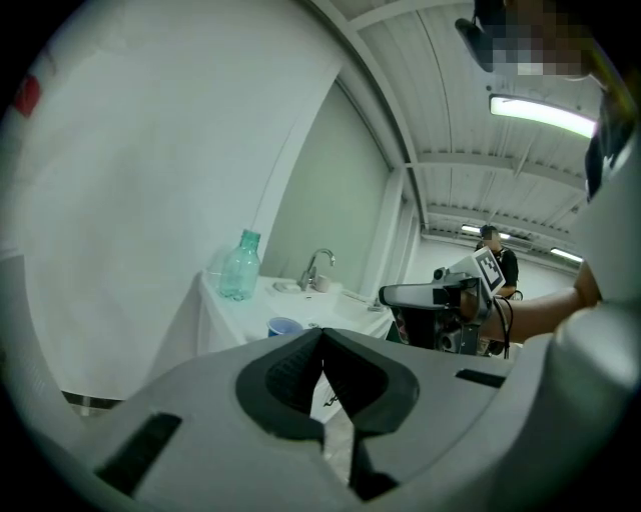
the spot at (x=428, y=191) z distance from camera (feet):
9
nearer item, the spot at (x=329, y=299) vs the spot at (x=359, y=230):
spot at (x=329, y=299)
the spot at (x=441, y=213) z-depth (feet):
10
